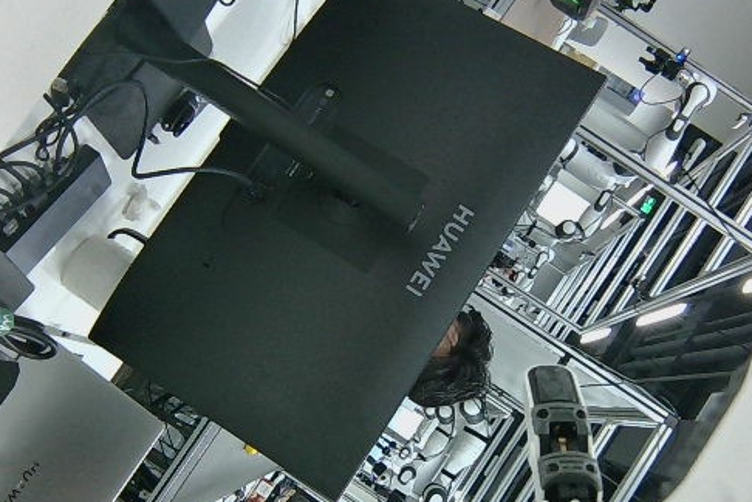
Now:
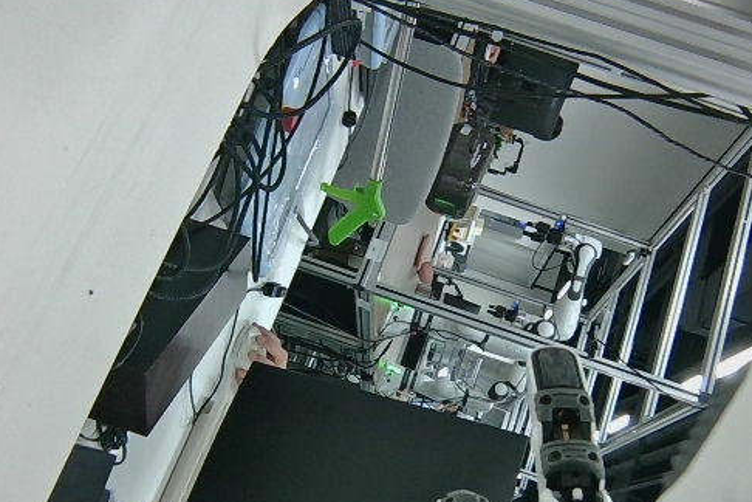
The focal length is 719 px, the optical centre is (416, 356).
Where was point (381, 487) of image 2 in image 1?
[459, 87]
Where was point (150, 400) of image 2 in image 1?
out of view
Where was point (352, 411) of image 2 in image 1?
[448, 19]
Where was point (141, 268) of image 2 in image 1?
out of view
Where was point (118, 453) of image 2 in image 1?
[227, 0]
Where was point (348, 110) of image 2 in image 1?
out of view
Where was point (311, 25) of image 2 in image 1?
out of view
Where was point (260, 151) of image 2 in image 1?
out of view
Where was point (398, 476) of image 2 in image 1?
[477, 82]
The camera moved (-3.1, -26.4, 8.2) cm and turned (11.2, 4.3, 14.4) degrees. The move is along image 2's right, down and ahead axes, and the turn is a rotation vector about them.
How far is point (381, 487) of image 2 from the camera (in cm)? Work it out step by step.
Match in image 1: (459, 87)
Lens distortion: small
With the camera's turn undone = (459, 87) rotated by (-11.2, -4.3, -14.4) degrees = (357, 241)
Disparity in y = 241 - 487 = -246 px
Pixels from centre = 241 - 356 = -115 px
Depth = (focal length · move down - pixels from centre · move ahead) / disparity = (719 · (-26.4) - (-115) · 8.2) / (-246) = (-18981.6 - (-943)) / (-246) = -18038.6 / (-246) = 73.3 cm
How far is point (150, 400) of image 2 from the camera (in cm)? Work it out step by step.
Match in image 1: out of view, so can't triangulate
Depth by eye ≈ 62.2 cm
